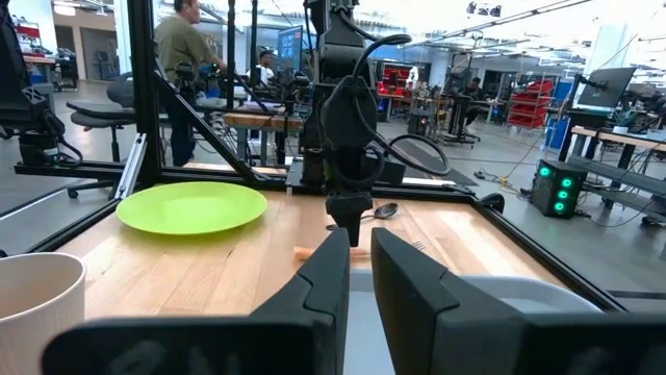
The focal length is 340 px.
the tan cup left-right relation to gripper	left
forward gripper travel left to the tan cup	112 mm
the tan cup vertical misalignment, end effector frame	95 mm down
